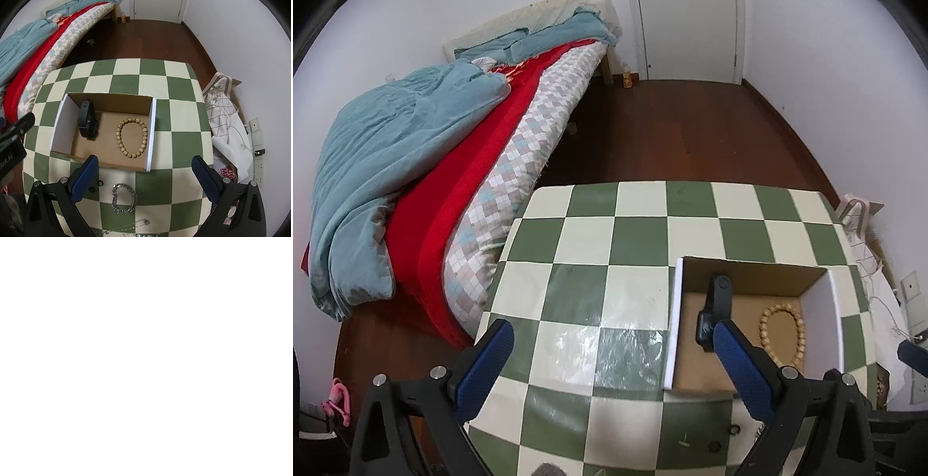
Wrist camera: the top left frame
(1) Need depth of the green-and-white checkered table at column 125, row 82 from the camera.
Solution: about 0.280 m
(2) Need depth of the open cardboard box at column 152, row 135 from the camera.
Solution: about 0.163 m
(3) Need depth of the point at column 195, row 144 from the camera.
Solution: about 0.233 m
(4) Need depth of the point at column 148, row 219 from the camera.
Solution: about 0.174 m
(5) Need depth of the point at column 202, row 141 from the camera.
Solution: about 0.236 m
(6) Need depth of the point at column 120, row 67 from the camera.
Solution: about 0.299 m
